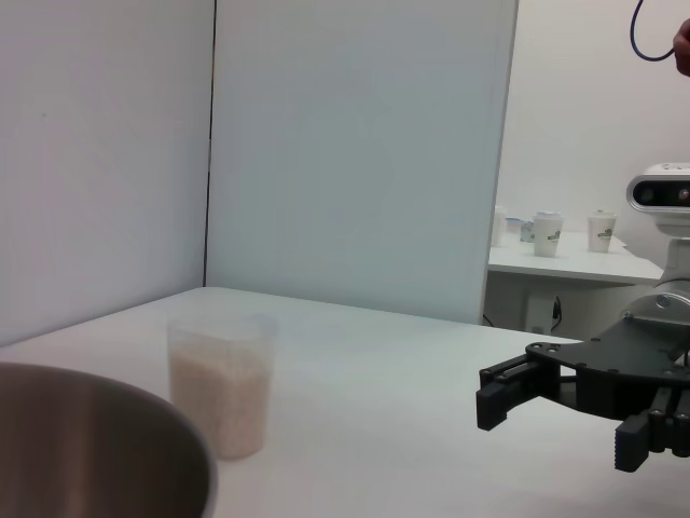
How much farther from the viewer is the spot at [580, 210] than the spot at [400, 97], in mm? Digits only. 1175
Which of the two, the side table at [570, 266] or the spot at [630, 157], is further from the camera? spot at [630, 157]
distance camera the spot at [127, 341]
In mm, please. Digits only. 634
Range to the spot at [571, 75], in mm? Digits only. 1930
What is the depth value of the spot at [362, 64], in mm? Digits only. 812
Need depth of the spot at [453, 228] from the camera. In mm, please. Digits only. 798
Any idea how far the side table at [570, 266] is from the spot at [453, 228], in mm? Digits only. 800
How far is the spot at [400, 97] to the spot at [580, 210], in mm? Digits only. 1343
